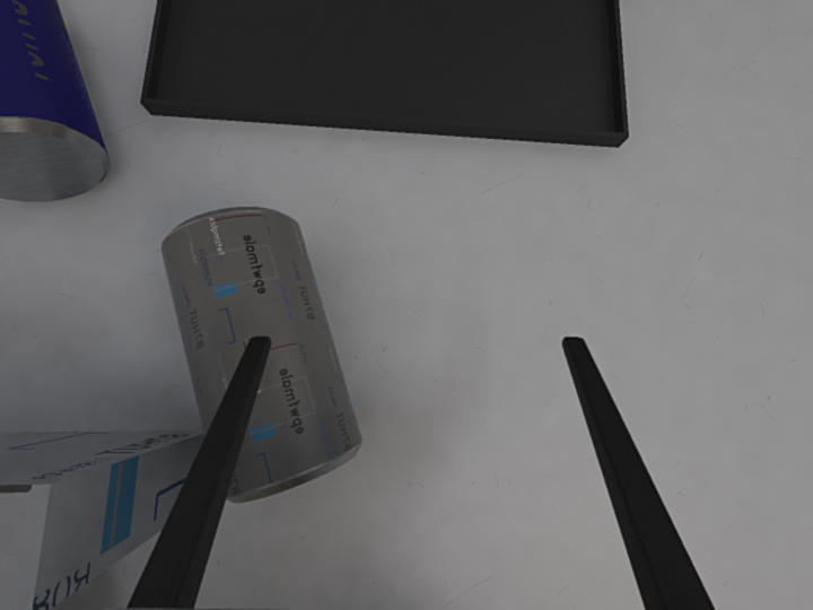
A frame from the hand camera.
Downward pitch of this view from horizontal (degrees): 79
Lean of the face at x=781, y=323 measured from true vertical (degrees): 90
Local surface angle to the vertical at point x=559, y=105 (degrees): 90
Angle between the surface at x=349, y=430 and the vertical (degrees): 23
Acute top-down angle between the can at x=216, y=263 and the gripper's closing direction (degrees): 72
